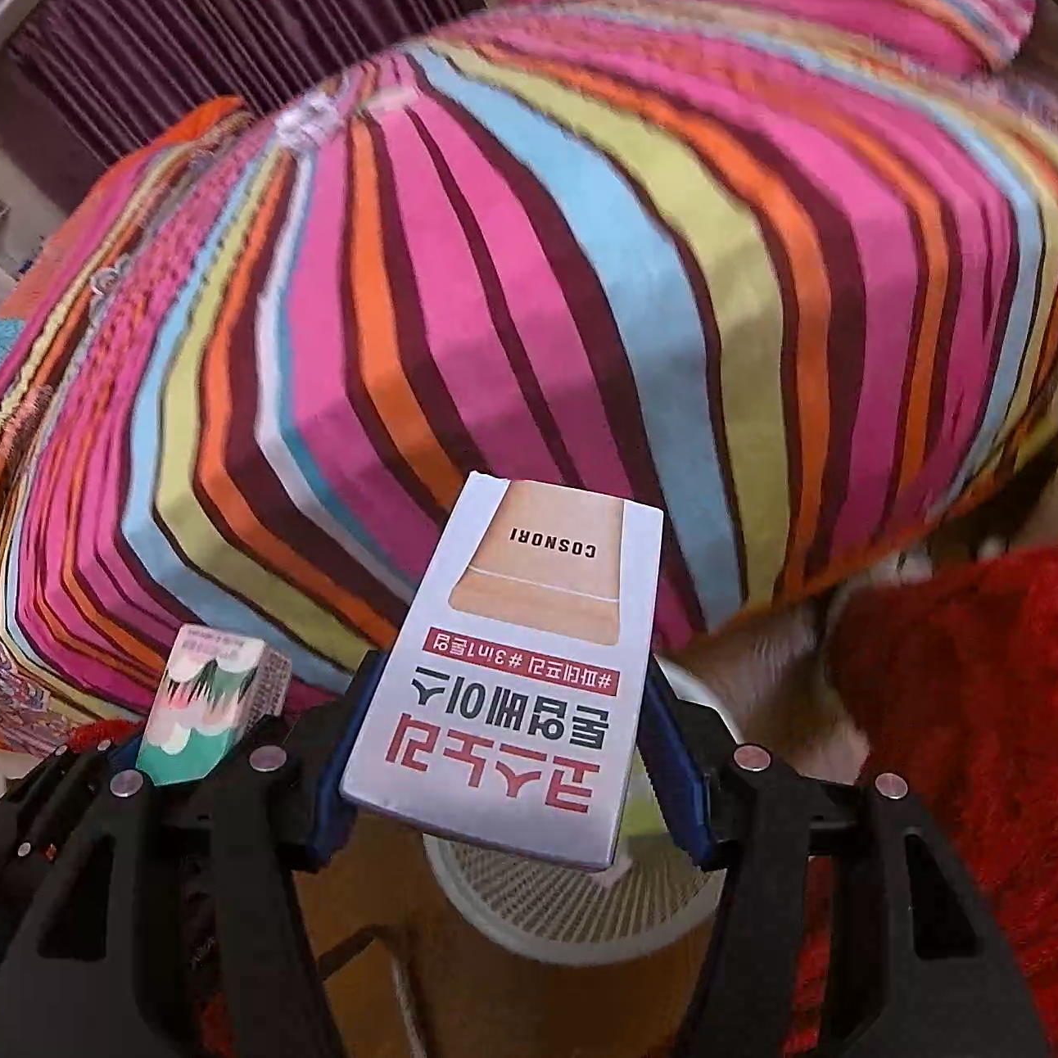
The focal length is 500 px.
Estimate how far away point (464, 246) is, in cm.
17.9
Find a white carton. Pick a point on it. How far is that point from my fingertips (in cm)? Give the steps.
Where the fingertips would meet: pixel (514, 671), depth ≈ 12.9 cm
White carton: pixel (499, 727), depth ≈ 8.0 cm
Ahead = object depth − fingertip depth = 8.0 − 12.9 = -4.9 cm
Right of the fingertips ≈ -0.3 cm
Down from the fingertips ≈ -0.4 cm
Straight-line distance = √(ahead² + right² + down²) = √((-4.9)² + (-0.3)² + (-0.4)²) = 4.9 cm
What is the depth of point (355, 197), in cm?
24.8
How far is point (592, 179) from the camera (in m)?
0.17
